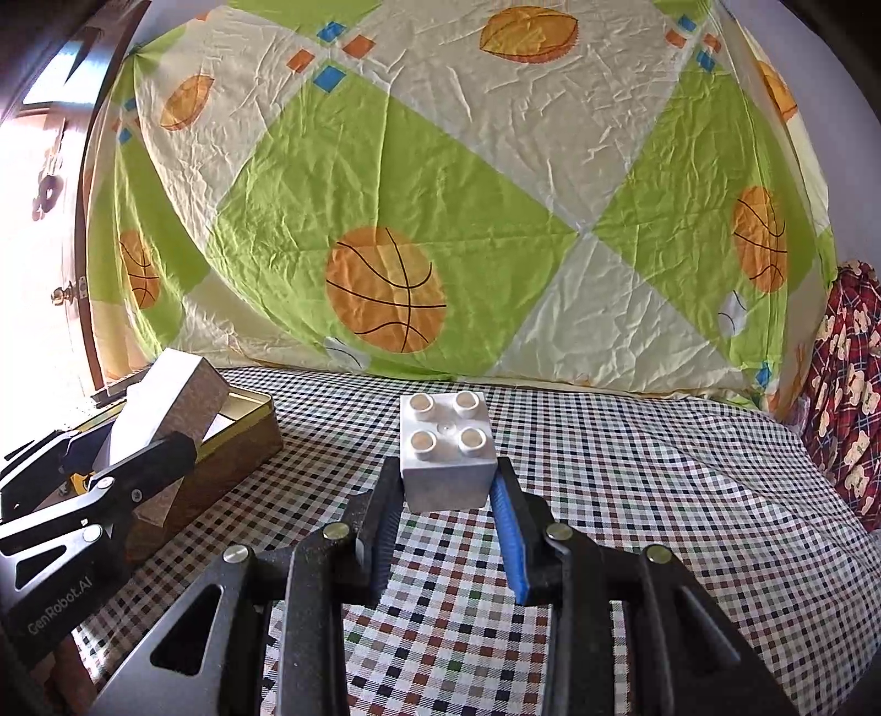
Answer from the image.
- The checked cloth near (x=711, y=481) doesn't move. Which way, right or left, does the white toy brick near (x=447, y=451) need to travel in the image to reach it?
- right
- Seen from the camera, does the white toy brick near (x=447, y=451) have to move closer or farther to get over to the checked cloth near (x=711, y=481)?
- farther
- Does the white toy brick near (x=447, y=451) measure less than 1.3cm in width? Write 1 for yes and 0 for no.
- 0
